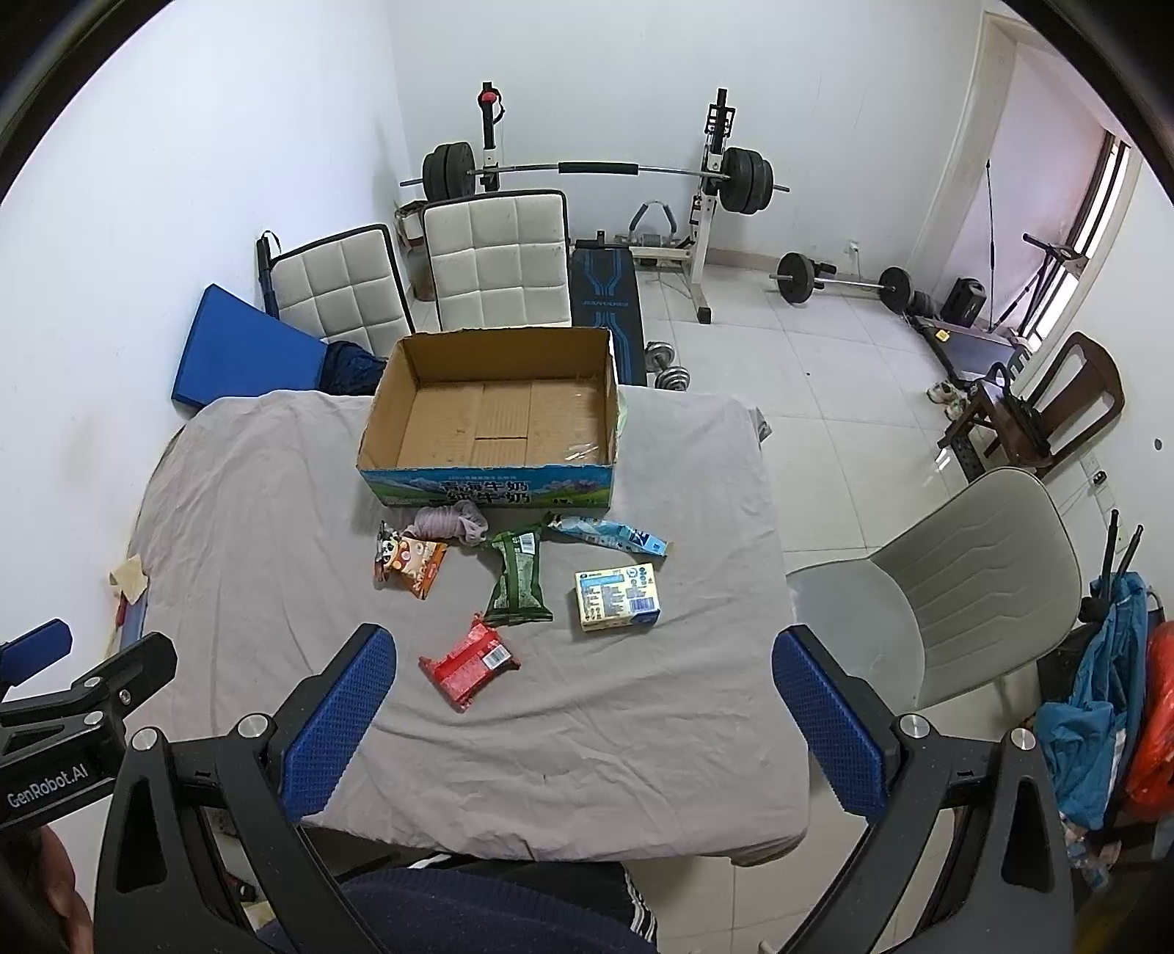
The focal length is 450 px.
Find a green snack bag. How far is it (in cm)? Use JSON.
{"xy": [515, 601], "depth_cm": 41.2}
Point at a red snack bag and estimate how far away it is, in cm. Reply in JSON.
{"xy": [478, 657], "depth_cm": 38.5}
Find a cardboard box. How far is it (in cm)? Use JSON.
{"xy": [486, 415], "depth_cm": 56.2}
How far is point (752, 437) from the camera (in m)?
0.562
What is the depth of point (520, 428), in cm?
55.1
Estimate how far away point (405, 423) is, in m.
0.552
